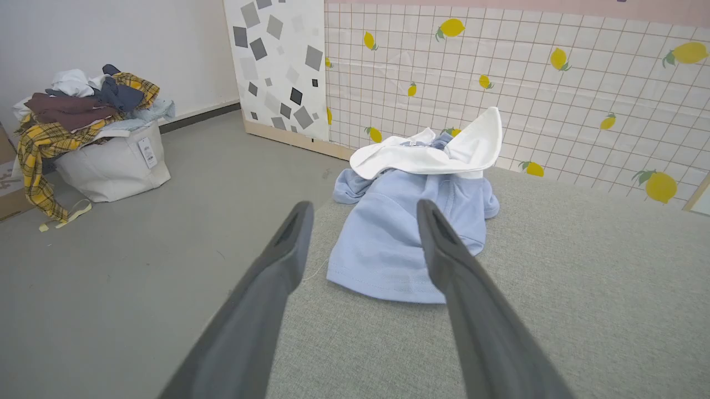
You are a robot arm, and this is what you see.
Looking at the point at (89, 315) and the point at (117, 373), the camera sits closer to the point at (117, 373).
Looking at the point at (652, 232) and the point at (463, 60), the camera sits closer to the point at (652, 232).
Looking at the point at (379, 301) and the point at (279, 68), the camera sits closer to the point at (379, 301).
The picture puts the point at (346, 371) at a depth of 21 centimetres.
